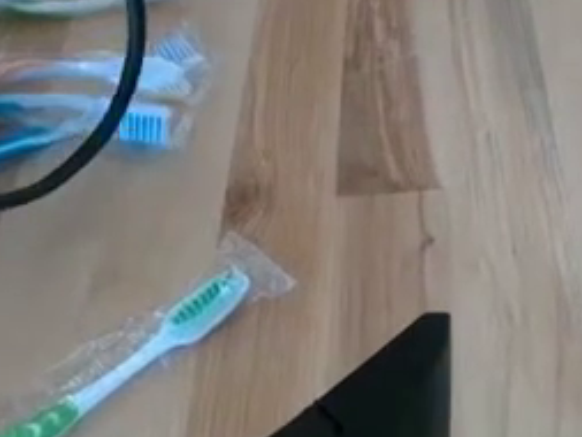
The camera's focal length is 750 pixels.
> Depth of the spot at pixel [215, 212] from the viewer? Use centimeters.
30.1 cm.
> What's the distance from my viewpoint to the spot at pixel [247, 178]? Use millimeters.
308 mm.
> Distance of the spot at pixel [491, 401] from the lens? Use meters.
0.227 m.
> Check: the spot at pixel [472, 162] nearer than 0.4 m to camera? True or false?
True.
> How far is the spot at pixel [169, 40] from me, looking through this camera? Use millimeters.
366 mm.
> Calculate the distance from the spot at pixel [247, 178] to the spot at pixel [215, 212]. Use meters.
0.020 m.
